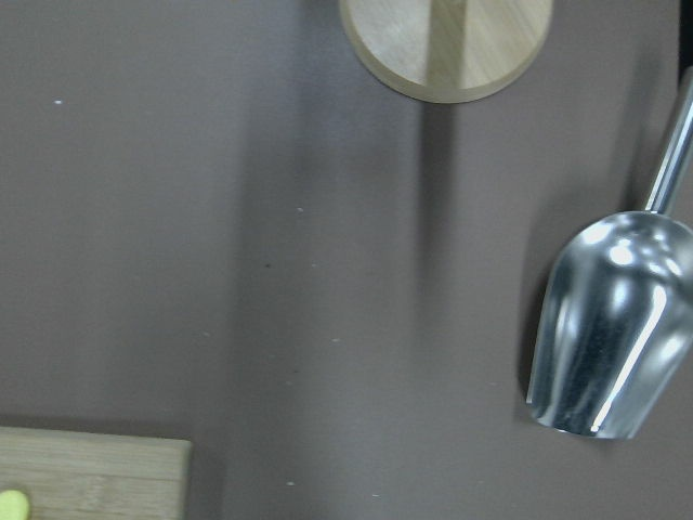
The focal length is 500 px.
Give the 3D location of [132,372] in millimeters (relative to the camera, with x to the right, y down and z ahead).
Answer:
(-142, 75, 331)

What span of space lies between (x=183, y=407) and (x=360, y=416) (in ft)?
0.38

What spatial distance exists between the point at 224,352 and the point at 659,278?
0.28 meters

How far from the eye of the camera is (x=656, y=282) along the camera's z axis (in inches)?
12.29

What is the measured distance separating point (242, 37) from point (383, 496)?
32.9 centimetres

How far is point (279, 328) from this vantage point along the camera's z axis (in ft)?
1.10

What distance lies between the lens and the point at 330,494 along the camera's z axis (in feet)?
1.08

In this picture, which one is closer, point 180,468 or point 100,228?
point 180,468

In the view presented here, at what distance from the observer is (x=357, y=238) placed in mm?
343

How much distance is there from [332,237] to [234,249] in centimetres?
6.7

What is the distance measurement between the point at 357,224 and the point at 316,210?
3.0cm

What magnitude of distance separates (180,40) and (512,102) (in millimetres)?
238

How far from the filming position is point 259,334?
336 millimetres

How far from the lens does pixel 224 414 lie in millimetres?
331

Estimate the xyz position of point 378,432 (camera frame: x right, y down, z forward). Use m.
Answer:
(0.020, 0.116, 0.333)

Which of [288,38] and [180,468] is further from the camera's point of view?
[288,38]

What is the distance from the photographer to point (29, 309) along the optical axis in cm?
33.3

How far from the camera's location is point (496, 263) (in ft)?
1.13

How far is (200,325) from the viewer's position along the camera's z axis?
1.100ft

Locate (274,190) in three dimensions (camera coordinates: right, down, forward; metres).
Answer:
(-0.050, -0.047, 0.344)
